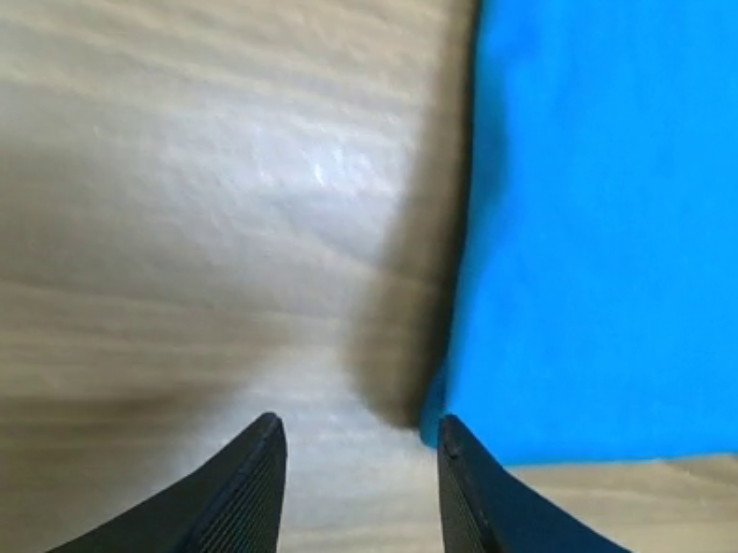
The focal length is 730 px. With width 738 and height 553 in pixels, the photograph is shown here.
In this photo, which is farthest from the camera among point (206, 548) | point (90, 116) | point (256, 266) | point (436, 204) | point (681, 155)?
point (681, 155)

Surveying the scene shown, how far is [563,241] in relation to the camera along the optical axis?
0.639 ft

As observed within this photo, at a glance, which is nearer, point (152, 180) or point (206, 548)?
point (206, 548)

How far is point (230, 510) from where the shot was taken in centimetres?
9.7

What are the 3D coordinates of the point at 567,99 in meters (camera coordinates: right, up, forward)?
(0.052, 0.046, 0.194)

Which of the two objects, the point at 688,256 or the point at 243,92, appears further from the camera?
the point at 688,256

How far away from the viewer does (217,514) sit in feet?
0.302

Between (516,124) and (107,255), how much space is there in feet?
0.332

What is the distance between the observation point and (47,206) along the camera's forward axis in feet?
0.466

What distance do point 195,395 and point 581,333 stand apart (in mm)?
106

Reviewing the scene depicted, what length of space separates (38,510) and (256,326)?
5.9cm

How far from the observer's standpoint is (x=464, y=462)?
113 mm

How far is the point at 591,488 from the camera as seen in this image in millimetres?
236

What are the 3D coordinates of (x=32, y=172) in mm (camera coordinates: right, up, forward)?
(-63, 19, 140)

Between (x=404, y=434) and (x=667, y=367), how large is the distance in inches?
3.55

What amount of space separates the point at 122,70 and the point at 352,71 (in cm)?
5.1

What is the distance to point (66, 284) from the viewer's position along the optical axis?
14.5 cm

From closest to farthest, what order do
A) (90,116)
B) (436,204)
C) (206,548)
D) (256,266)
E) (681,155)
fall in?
(206,548) → (90,116) → (256,266) → (436,204) → (681,155)

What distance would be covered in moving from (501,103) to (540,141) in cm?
1.5

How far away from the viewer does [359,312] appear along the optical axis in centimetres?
18.1

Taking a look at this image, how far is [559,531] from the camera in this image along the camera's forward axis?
0.084m

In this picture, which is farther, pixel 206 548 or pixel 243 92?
pixel 243 92

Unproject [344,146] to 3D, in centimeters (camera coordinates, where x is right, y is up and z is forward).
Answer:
(-0.6, 3.0, 17.4)
